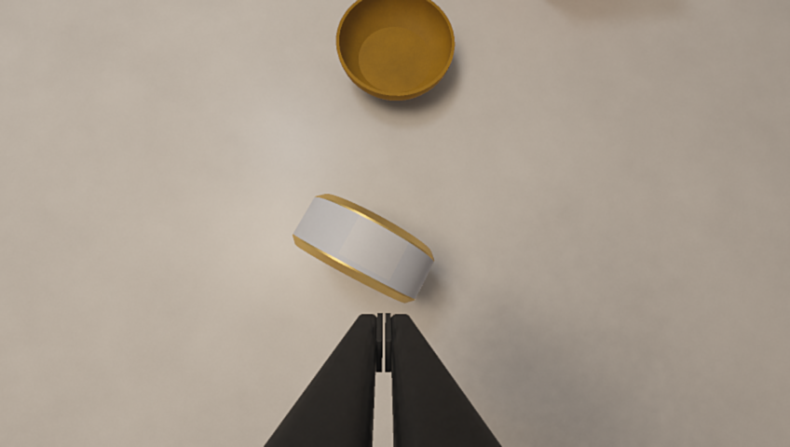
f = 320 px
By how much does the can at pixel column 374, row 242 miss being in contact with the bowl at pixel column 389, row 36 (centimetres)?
8.9
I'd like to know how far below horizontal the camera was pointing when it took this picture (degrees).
81
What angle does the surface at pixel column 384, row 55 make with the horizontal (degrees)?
0
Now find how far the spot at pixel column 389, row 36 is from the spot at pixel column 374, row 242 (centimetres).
19.5
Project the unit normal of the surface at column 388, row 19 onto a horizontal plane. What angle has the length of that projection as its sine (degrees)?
40
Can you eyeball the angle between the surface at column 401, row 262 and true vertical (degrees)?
57
